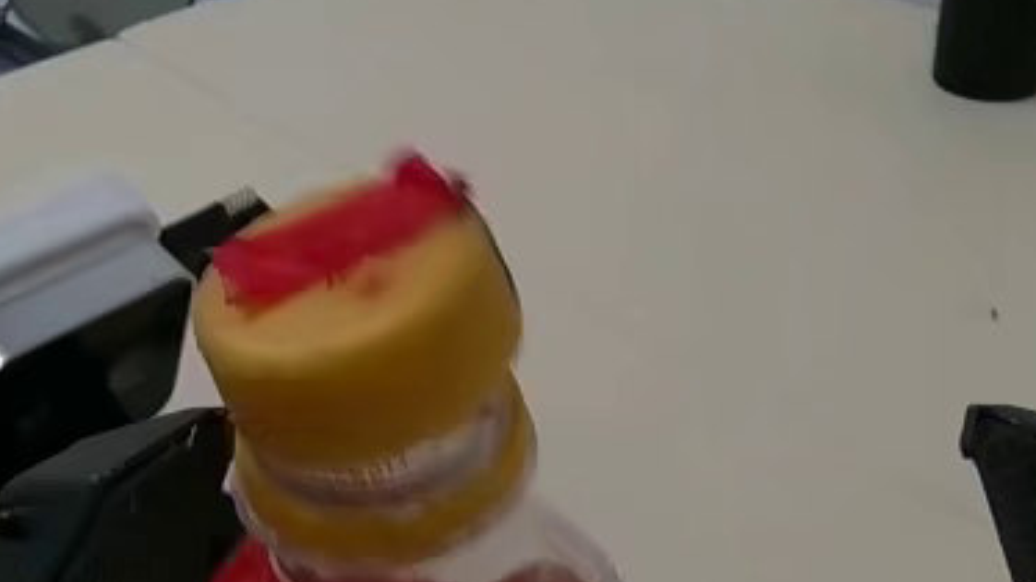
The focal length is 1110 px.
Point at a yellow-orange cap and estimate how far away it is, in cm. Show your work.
Pixel: (380, 356)
Opposite edges: (219, 386), (515, 304)
Span in pixels = sqrt((515 - 219)^2 + (386 - 304)^2) = 307 px
Actual span ≈ 2.8 cm
Distance = focal length * actual span / span in pixels = 1110 * 2.8 / 307 = 10.1 cm
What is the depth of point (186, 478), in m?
0.090
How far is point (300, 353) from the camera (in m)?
0.093
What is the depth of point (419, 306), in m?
0.095
